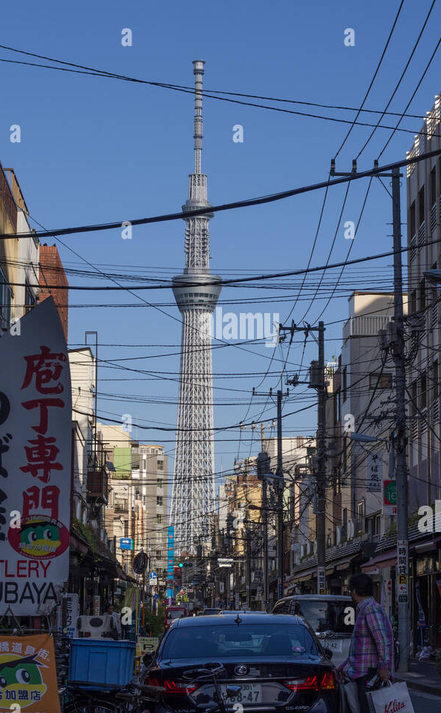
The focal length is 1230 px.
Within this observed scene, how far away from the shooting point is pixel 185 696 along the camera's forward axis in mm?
10266

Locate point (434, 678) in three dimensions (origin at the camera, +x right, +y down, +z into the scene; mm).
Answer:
(5084, 7649, 29064)

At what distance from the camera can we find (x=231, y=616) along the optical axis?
11957 mm

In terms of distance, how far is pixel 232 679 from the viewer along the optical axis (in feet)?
33.6

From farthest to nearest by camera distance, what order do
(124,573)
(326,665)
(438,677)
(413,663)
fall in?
(124,573) → (413,663) → (438,677) → (326,665)

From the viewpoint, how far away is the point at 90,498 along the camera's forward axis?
6645 cm

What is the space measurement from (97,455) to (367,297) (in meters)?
19.4

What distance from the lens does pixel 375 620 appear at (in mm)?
11375

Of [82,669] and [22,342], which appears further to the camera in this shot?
[82,669]

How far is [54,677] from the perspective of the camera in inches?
306

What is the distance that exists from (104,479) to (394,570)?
991 inches

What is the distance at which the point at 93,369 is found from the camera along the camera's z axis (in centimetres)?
7418

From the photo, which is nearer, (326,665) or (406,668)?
(326,665)

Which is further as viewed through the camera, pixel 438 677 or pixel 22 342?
pixel 438 677

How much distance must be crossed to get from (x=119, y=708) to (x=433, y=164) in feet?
128

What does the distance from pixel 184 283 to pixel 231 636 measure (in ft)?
29.1

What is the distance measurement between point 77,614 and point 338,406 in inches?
1531

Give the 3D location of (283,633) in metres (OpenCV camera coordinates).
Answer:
(0.58, 2.54, 11.27)

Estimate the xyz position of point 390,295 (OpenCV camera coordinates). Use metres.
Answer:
(9.48, -3.39, 68.26)

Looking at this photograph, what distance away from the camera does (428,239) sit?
47655 millimetres

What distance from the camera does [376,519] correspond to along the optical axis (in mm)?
59108

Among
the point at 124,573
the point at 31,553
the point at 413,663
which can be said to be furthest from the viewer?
the point at 124,573

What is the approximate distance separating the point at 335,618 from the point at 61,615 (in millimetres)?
13857
